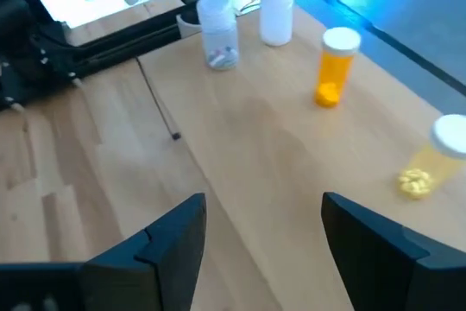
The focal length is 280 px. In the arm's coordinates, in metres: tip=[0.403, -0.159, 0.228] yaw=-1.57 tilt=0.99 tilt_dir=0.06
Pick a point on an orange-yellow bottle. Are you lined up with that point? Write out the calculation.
Orange-yellow bottle: pixel (341, 37)
Spot straight below the gripper: (270, 263)
Offset right in the picture ≈ 0.060 m
Offset up in the picture ≈ 0.138 m
Picture right, in the arm's axes = (cos(yaw), sin(yaw)) = (cos(-1.57), sin(-1.57)) = (0.001, -1.000)
Picture up, in the arm's axes = (-sin(yaw), cos(yaw)) = (1.000, 0.001)
Move = offset right × picture right + offset up × picture up = 0.060 × (0.001, -1.000) + 0.138 × (1.000, 0.001) = (0.138, -0.060) m
Target = tip + move = (0.403, -0.159) + (0.138, -0.060) = (0.541, -0.219) m
Length of the move = √(0.138² + (-0.060)²) = 0.150 m
Lined up (within 0.02 m)? 0.150 ≥ 0.02, so no
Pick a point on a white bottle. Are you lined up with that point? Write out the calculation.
White bottle: pixel (272, 13)
Spot straight below the gripper: (270, 263)
Offset right in the picture ≈ 0.015 m
Offset up in the picture ≈ 0.221 m
Picture right, in the arm's axes = (cos(yaw), sin(yaw)) = (cos(-1.57), sin(-1.57)) = (0.001, -1.000)
Picture up, in the arm's axes = (-sin(yaw), cos(yaw)) = (1.000, 0.001)
Move = offset right × picture right + offset up × picture up = 0.015 × (0.001, -1.000) + 0.221 × (1.000, 0.001) = (0.221, -0.015) m
Target = tip + move = (0.403, -0.159) + (0.221, -0.015) = (0.624, -0.174) m
Length of the move = √(0.221² + (-0.015)²) = 0.222 m
Lined up (within 0.02 m)? 0.222 ≥ 0.02, so no
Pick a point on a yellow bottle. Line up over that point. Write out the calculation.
Yellow bottle: pixel (459, 136)
Spot straight below the gripper: (270, 263)
Offset right in the picture ≈ 0.104 m
Offset up in the picture ≈ 0.046 m
Picture right, in the arm's axes = (cos(yaw), sin(yaw)) = (cos(-1.57), sin(-1.57)) = (0.001, -1.000)
Picture up, in the arm's axes = (-sin(yaw), cos(yaw)) = (1.000, 0.001)
Move = offset right × picture right + offset up × picture up = 0.104 × (0.001, -1.000) + 0.046 × (1.000, 0.001) = (0.046, -0.104) m
Target = tip + move = (0.403, -0.159) + (0.046, -0.104) = (0.449, -0.263) m
Length of the move = √(0.046² + (-0.104)²) = 0.114 m
Lined up already (within 0.02 m)? 0.114 ≥ 0.02, so no
